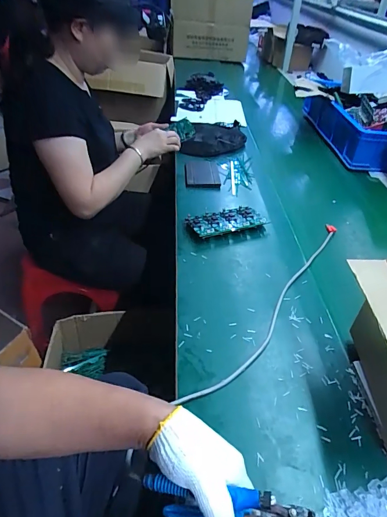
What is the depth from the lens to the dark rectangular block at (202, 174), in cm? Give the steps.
Edges: (184, 174), (219, 174)
Real size across the line of sight ≈ 10.7 cm
Size in pixels = 219 - 184 = 35 px
Focal length ≈ 360 px
Distance from the camera = focal length × real size / size in pixels = 360 × 10.7 / 35 = 110.1 cm
